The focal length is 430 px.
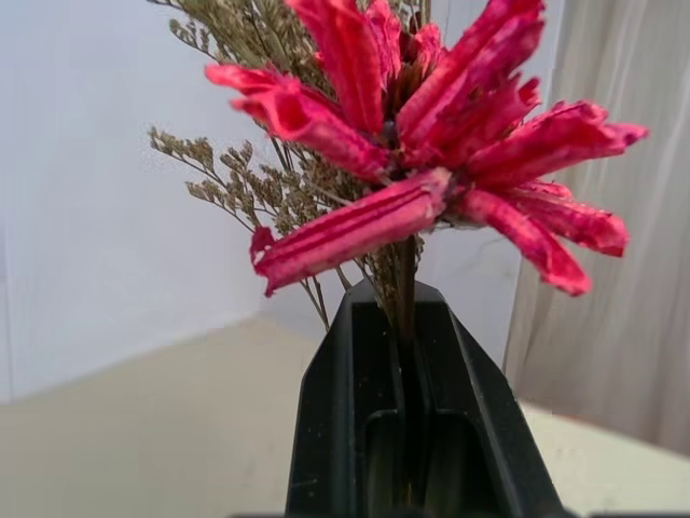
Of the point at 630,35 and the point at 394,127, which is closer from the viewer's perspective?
the point at 394,127

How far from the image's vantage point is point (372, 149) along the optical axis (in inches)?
2.70

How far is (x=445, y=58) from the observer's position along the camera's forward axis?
0.224ft

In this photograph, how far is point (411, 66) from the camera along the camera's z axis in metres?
0.074

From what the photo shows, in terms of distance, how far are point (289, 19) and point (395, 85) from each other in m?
0.025

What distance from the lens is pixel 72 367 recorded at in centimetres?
53.2

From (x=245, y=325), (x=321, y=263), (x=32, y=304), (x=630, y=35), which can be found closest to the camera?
(x=321, y=263)

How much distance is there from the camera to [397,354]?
69 millimetres

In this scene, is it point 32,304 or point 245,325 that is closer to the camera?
point 32,304

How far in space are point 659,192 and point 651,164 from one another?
0.072 metres

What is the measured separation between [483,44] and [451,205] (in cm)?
2.5

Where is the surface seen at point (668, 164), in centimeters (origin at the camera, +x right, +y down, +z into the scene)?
(78.4, -23.5, 101.8)

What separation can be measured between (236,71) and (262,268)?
0.033m

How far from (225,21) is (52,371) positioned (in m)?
0.572

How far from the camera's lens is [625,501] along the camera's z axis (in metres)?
0.419

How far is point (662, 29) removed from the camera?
990 mm

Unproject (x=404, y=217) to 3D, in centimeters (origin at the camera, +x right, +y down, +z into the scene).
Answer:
(0.9, -0.7, 6.4)

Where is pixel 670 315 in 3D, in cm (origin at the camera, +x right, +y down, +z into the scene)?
(82.5, 13.8, 106.9)

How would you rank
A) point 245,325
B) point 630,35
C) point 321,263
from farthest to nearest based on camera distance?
1. point 630,35
2. point 245,325
3. point 321,263

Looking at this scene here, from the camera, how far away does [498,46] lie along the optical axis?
0.064 metres

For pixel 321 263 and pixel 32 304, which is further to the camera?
pixel 32 304

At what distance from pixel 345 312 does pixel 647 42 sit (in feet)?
4.258

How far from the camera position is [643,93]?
1.026 m
